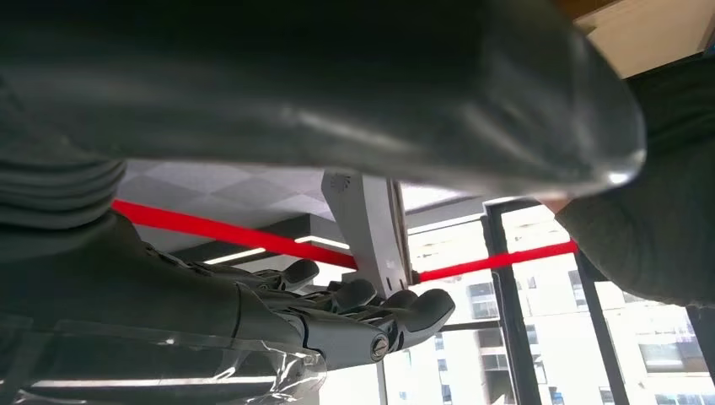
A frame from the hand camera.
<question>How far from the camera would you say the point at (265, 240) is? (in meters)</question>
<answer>0.981</answer>
